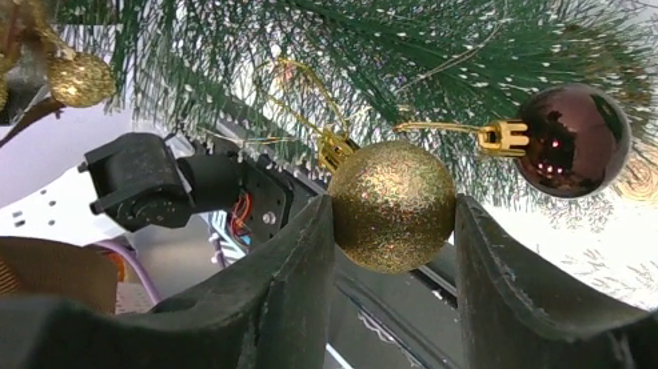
1. Which object has less sideways clearance from the picture's right border, the gold glitter ball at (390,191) or the dark red bauble?
A. the dark red bauble
B. the gold glitter ball
A
2. From the camera's own point of view, is the dark red bauble toward its left or right?
A. left
B. right
B
